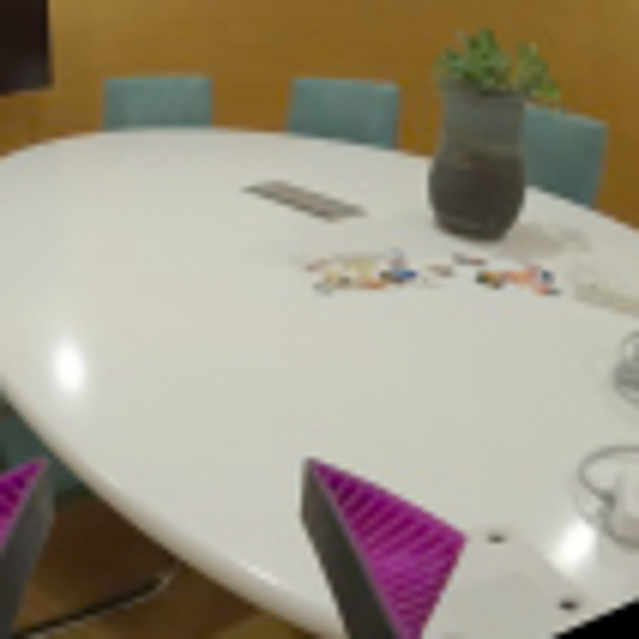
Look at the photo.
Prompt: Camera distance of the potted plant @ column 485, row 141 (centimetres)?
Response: 89.3 centimetres.

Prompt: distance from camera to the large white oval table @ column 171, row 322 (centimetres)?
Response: 63.8 centimetres.

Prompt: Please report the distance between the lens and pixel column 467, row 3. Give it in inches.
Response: 106.2 inches.

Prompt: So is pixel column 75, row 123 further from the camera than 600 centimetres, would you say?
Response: No.

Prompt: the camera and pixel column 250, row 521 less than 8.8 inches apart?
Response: No.

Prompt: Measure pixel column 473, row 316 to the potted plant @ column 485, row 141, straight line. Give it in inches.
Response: 14.6 inches.

